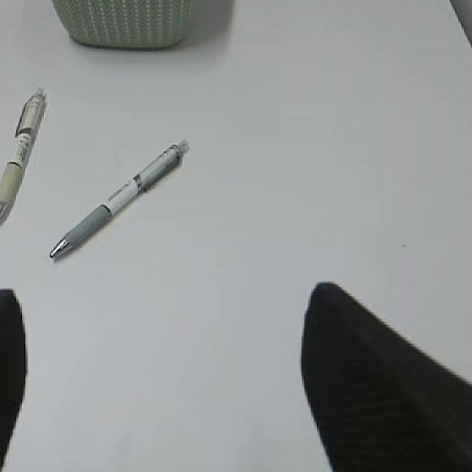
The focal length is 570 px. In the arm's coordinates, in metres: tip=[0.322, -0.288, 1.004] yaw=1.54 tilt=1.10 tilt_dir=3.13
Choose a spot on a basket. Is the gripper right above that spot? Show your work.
Basket: pixel (135, 1)
Where the gripper would land: below the image
Offset right in the image: about -0.026 m
Offset up in the image: about 0.384 m
Image right, in the arm's axes = (cos(yaw), sin(yaw)) = (cos(1.54), sin(1.54)) = (0.031, 1.000)
Image up, in the arm's axes = (-sin(yaw), cos(yaw)) = (-1.000, 0.031)
Move = offset right * image right + offset up * image up = -0.026 * (0.031, 1.000) + 0.384 * (-1.000, 0.031) = (-0.385, -0.014) m
Target = tip + move = (0.322, -0.288) + (-0.385, -0.014) = (-0.063, -0.302) m
Length of the move = sqrt((-0.385)^2 + (-0.014)^2) = 0.385 m
Lined up (within 0.02 m)? 0.385 >= 0.02, so no
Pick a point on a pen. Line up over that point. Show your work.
Pen: pixel (171, 157)
Where the gripper would land: below the image
Offset right in the image: about 0.001 m
Offset up in the image: about 0.250 m
Image right, in the arm's axes = (cos(yaw), sin(yaw)) = (cos(1.54), sin(1.54)) = (0.031, 1.000)
Image up, in the arm's axes = (-sin(yaw), cos(yaw)) = (-1.000, 0.031)
Move = offset right * image right + offset up * image up = 0.001 * (0.031, 1.000) + 0.250 * (-1.000, 0.031) = (-0.250, 0.009) m
Target = tip + move = (0.322, -0.288) + (-0.250, 0.009) = (0.072, -0.279) m
Length of the move = sqrt((-0.250)^2 + 0.009^2) = 0.250 m
Already lined up (within 0.02 m)? 0.250 >= 0.02, so no
